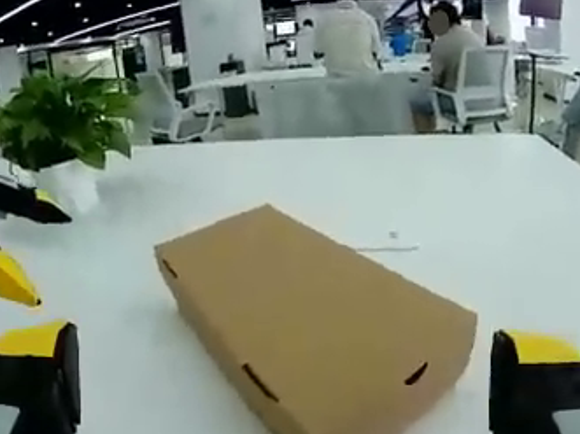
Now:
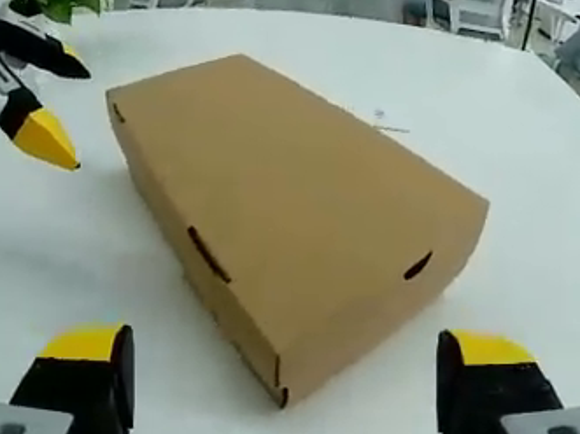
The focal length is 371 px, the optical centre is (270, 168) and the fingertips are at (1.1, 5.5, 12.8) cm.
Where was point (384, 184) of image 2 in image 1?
[389, 313]
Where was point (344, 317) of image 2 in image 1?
[363, 416]
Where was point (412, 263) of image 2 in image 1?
[411, 373]
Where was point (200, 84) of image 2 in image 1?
[236, 239]
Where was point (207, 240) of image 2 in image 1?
[259, 373]
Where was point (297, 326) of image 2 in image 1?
[330, 424]
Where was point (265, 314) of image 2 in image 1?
[304, 414]
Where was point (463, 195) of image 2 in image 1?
[454, 312]
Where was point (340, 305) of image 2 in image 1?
[359, 407]
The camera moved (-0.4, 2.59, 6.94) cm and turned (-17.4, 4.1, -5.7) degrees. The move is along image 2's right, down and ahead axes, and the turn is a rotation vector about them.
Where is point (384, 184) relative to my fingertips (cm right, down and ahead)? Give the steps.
In image 1: (389, 313)
Lens distortion: too large to triangulate
Depth ~ 21.0 cm
Right of the camera ~ 6.7 cm
Down from the camera ~ 0.9 cm
From the fingertips = (right, down, depth) - fingertips = (6.7, 0.9, 21.0) - (1.1, 5.5, 12.8) = (5.6, -4.6, 8.2) cm
Between the fingers? no
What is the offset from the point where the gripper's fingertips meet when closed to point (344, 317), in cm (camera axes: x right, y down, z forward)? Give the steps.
In image 1: (363, 416)
Lens distortion: too large to triangulate
Depth ~ 14.5 cm
Right of the camera ~ 3.1 cm
Down from the camera ~ 6.3 cm
From the fingertips = (right, down, depth) - fingertips = (3.1, 6.3, 14.5) - (1.1, 5.5, 12.8) = (2.0, 0.8, 1.7) cm
Between the fingers? no
